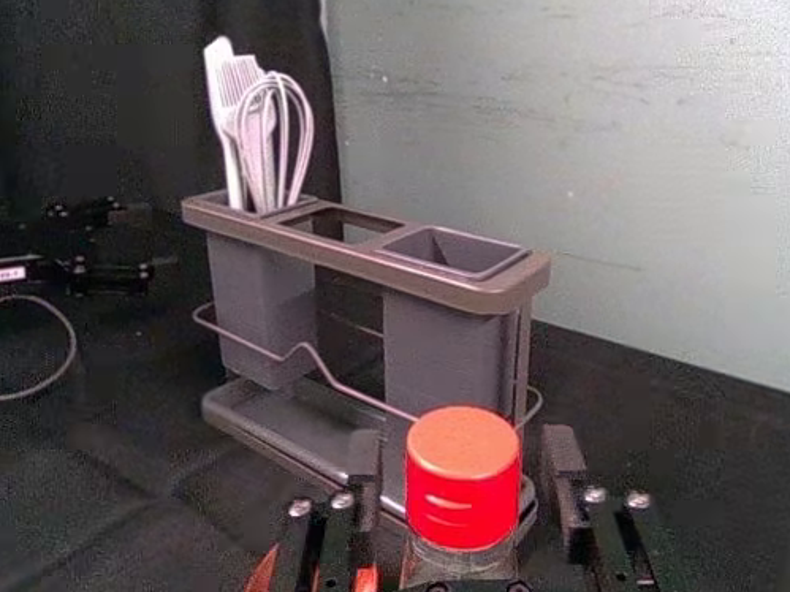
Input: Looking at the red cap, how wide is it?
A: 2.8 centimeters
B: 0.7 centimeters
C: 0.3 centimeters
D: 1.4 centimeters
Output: A
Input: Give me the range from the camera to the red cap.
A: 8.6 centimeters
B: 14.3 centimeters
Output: B
